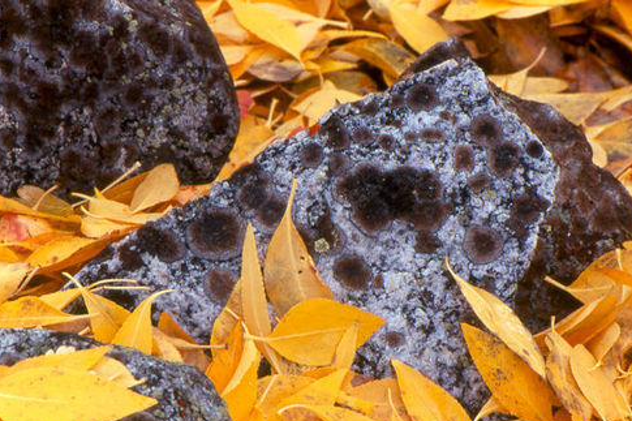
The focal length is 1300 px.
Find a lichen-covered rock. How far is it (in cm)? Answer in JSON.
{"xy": [402, 215], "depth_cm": 53.9}
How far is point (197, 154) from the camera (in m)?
0.61
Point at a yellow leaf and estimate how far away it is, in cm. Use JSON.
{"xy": [60, 400], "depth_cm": 44.4}
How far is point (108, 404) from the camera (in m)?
0.44
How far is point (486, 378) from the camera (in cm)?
51.9
